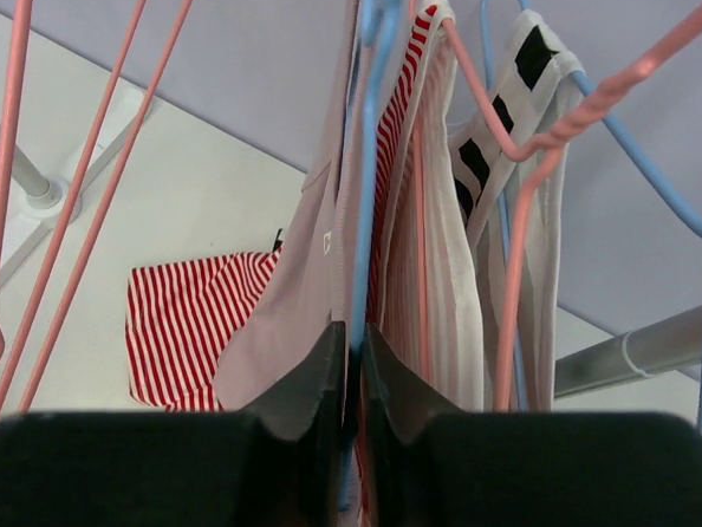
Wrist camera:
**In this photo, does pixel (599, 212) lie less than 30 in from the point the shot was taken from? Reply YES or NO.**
YES.

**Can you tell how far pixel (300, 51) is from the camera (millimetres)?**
About 446 mm.

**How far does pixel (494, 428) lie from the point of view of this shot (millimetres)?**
About 32 mm.

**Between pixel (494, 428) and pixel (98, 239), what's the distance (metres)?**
About 0.603 m.

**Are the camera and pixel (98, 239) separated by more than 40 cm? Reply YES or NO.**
YES.

